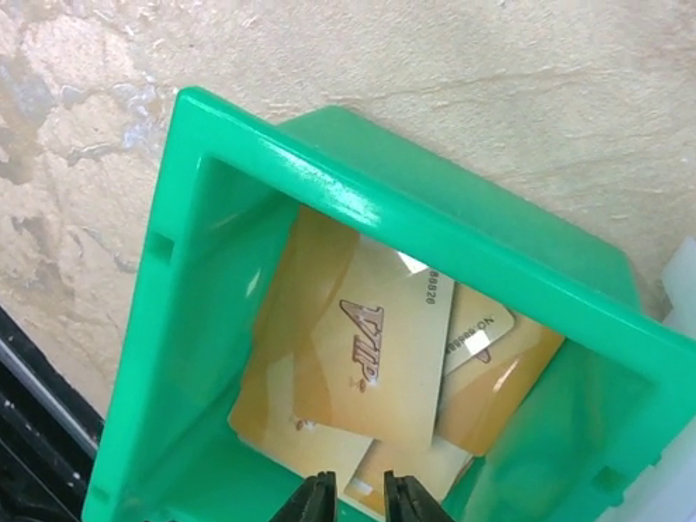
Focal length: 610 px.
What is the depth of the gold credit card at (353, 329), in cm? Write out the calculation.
Physical span ≈ 5.4 cm
Endpoints: (297, 322), (445, 341)
Apparent span = √((445 − 297)² + (341 − 322)²) = 149 px
Depth = focal length × physical span ÷ apparent span = 610 × 5.4 ÷ 149 = 22.1 cm
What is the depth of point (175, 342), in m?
0.158
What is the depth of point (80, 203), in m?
0.233
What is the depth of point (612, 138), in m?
0.174
